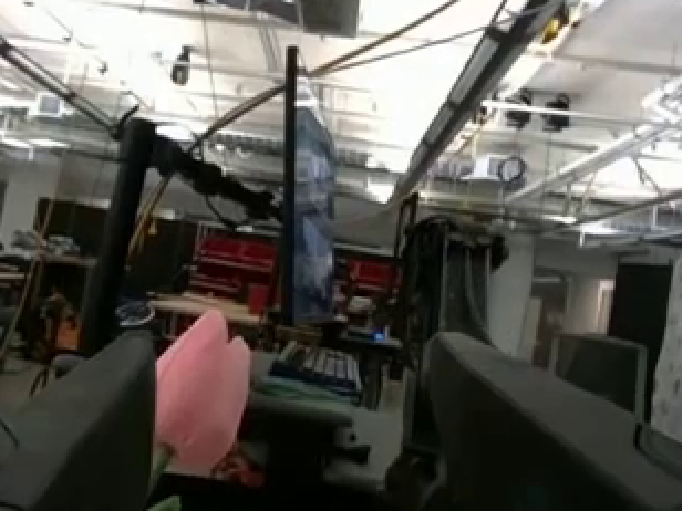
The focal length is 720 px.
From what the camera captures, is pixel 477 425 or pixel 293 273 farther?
pixel 293 273

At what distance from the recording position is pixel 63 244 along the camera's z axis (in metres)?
5.119

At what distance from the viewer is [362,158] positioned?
5198 millimetres

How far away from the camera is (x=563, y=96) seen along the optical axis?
204.79 inches

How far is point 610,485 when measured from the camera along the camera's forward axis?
7.0 cm

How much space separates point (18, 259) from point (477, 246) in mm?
4949

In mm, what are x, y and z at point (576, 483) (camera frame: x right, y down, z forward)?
(23, 22, 75)

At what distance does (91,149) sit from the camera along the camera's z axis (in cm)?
515.5

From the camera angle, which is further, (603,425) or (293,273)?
(293,273)

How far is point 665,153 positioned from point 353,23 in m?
2.319

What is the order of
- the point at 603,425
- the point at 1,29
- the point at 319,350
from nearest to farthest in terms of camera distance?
1. the point at 603,425
2. the point at 319,350
3. the point at 1,29

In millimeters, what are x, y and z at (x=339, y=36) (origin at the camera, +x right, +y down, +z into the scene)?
(-21, -1381, 4523)

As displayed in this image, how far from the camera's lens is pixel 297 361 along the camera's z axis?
4.180 feet

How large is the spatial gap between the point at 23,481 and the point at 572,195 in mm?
5637

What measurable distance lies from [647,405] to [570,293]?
124.7cm

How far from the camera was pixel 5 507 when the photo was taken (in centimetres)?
5.5

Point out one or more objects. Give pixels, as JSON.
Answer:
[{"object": "pink tulip", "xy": [200, 392]}]

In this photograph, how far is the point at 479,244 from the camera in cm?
69.7
